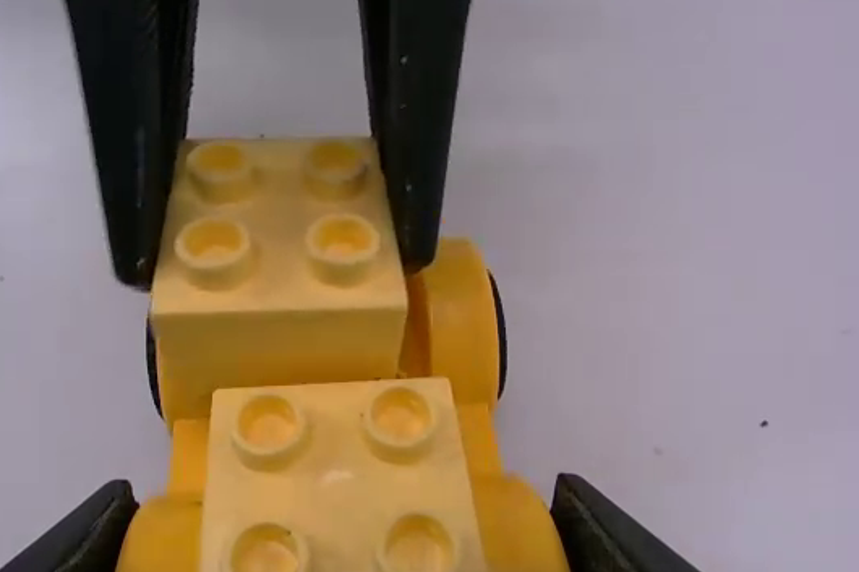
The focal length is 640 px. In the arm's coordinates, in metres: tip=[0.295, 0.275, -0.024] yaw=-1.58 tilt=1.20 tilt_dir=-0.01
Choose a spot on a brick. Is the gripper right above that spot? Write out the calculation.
Brick: at (281, 253)
Spot straight below the gripper: (348, 515)
Offset right in the picture ≈ -0.009 m
Offset up in the picture ≈ 0.021 m
Picture right, in the arm's axes = (cos(yaw), sin(yaw)) = (cos(-1.58), sin(-1.58)) = (-0.009, -1.000)
Picture up, in the arm's axes = (-sin(yaw), cos(yaw)) = (1.000, -0.009)
Move = offset right × picture right + offset up × picture up = -0.009 × (-0.009, -1.000) + 0.021 × (1.000, -0.009) = (0.021, 0.009) m
Goal = tip + move = (0.295, 0.275) + (0.021, 0.009) = (0.316, 0.284) m
Length of the move = √(0.021² + 0.009²) = 0.023 m
Lined up (within 0.02 m)? 0.023 ≥ 0.02, so no
